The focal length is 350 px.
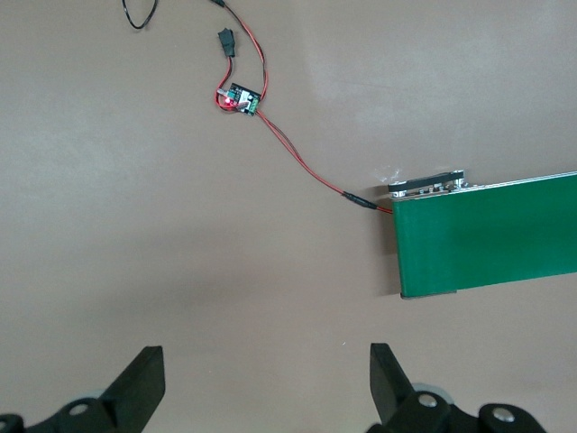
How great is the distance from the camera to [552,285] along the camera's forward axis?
23.50 inches

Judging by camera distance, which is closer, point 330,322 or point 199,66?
point 199,66

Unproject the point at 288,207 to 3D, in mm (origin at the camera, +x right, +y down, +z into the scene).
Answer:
(-4, -22, 579)

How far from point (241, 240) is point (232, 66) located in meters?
0.277

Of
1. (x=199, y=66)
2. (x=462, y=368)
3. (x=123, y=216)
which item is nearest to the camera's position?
(x=199, y=66)

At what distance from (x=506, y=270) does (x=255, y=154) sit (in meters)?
0.422

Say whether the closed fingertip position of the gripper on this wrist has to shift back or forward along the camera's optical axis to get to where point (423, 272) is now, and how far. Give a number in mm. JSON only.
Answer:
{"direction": "forward", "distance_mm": 360}

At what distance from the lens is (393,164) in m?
0.563

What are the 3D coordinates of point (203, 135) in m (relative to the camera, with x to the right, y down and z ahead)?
(-0.141, -0.136, 0.560)

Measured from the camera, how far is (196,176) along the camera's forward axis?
1.876 feet

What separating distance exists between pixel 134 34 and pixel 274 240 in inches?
15.26

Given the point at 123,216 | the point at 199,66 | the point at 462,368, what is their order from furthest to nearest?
the point at 462,368
the point at 123,216
the point at 199,66

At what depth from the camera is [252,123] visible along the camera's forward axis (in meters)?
0.555

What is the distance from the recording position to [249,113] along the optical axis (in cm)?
54.6

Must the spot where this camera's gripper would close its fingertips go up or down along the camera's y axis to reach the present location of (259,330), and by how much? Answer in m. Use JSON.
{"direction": "down", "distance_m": 0.134}

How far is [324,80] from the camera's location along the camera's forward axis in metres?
0.541

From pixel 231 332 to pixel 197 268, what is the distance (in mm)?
131

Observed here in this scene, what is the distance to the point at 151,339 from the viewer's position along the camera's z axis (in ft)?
2.056

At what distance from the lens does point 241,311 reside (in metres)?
0.615

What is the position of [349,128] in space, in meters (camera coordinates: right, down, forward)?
(0.092, -0.146, 0.554)

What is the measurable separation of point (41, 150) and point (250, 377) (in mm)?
528

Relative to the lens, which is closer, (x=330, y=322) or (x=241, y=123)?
(x=241, y=123)

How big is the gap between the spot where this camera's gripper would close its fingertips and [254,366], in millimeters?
515

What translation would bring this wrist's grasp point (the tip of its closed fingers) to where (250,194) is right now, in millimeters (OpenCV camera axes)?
(-57, -105, 412)

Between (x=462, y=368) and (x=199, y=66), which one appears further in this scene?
(x=462, y=368)

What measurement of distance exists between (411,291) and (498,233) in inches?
5.97

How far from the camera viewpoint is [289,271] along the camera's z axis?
1.967ft
